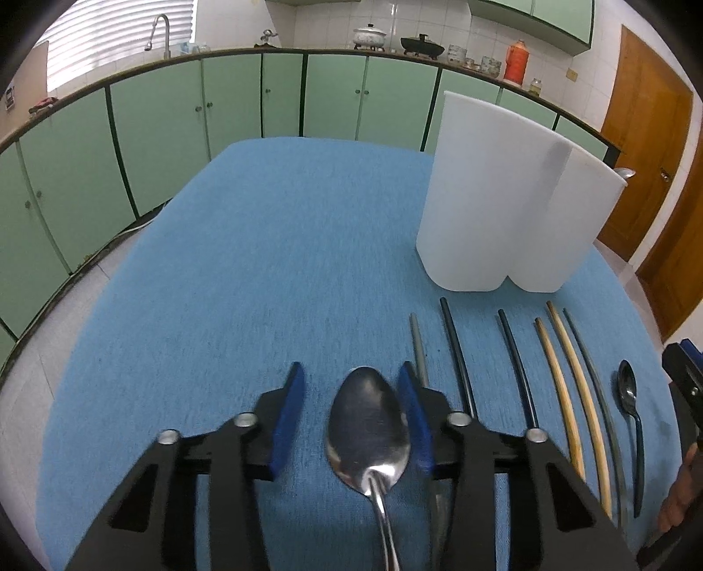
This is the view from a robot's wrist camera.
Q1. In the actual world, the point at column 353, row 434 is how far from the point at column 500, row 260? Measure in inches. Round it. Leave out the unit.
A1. 5

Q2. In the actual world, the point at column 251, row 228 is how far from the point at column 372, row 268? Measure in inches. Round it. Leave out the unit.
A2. 4

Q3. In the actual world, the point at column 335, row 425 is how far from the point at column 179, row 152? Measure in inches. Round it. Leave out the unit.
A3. 56

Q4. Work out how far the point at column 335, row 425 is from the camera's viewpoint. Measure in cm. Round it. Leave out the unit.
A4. 10

